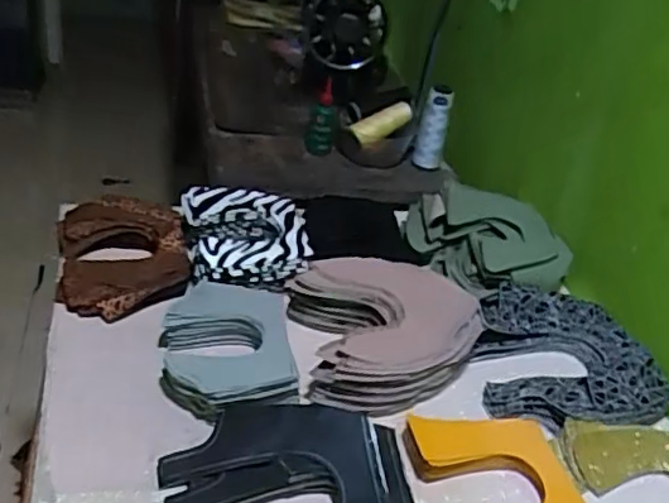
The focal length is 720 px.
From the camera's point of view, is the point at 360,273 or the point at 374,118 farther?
the point at 374,118

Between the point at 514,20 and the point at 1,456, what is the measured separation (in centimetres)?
121.8

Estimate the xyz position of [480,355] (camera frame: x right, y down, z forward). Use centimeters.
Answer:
(15.3, 10.9, 75.2)

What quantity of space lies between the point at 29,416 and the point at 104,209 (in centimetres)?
81.6

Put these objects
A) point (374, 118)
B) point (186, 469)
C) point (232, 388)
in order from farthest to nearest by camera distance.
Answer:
point (374, 118) → point (232, 388) → point (186, 469)

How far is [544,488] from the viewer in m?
0.609

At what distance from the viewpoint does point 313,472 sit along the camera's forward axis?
1.894 ft

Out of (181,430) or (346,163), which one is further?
(346,163)

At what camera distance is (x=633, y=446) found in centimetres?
65.9

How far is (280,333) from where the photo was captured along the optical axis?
681 millimetres

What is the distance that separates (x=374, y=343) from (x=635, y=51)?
0.440 m

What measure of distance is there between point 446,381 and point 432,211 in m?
0.239

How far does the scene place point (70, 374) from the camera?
25.65 inches

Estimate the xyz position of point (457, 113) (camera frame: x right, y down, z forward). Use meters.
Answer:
(0.188, -0.211, 1.096)

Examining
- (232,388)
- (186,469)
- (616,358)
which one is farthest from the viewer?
(616,358)

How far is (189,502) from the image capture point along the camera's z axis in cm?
55.9

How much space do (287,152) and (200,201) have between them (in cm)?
27.5

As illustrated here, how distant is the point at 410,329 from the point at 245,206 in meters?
0.263

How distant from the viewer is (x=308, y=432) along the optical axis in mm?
604

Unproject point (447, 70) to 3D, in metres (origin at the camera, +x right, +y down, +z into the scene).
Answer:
(0.176, -0.282, 1.114)

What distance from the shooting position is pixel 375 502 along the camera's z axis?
0.553 metres

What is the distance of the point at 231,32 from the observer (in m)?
1.555

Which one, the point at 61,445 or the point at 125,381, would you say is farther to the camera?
the point at 125,381
